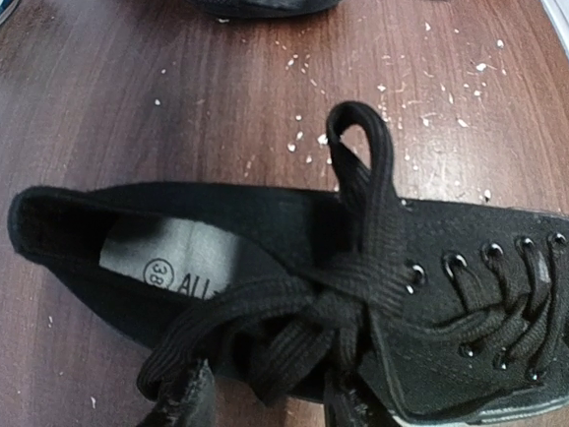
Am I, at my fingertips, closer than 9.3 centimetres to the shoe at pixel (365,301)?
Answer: Yes.
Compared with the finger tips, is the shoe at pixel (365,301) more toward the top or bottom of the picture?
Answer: Top.
